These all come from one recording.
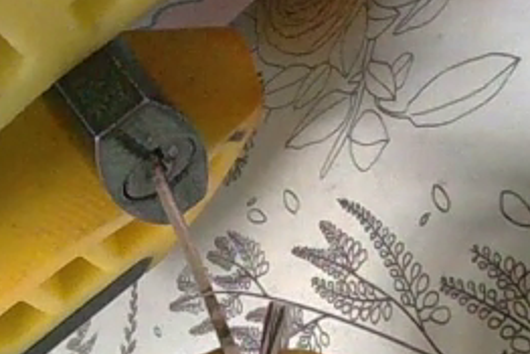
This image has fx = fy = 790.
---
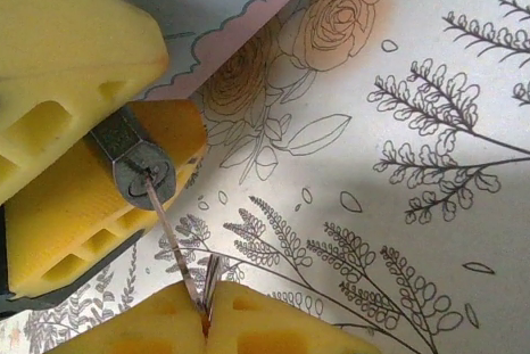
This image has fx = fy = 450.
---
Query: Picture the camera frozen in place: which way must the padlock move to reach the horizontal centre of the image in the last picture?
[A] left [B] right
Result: B
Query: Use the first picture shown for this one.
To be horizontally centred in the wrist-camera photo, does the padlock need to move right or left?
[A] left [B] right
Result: B
